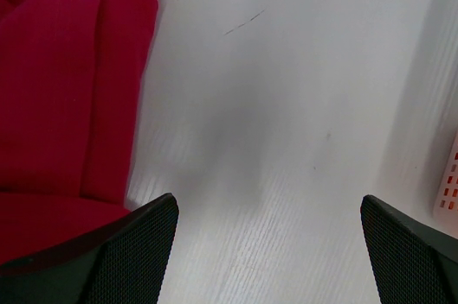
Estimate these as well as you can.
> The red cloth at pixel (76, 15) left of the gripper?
yep
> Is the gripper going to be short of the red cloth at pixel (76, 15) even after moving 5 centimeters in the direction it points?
yep
